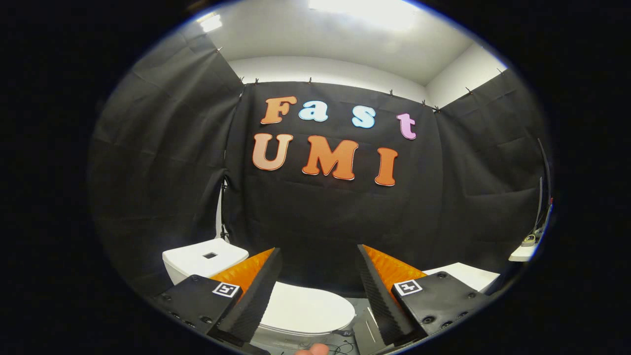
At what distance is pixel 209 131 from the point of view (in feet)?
3.344

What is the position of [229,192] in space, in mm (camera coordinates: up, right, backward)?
(-83, -801, -1245)

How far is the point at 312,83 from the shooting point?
126.1 cm

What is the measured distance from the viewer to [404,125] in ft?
3.887

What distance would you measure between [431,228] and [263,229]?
1393mm

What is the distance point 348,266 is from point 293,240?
49.0 cm

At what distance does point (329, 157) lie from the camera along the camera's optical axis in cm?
118.0

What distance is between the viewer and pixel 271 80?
1445mm

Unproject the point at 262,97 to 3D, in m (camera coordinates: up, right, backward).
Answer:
(0.964, -0.570, -1.276)

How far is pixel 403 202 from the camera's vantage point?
44.11 inches

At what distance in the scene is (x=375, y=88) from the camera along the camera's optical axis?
1.412 metres

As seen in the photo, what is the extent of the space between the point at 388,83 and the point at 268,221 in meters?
2.102

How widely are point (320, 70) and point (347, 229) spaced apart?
1.969 m

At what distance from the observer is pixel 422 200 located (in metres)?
1.113
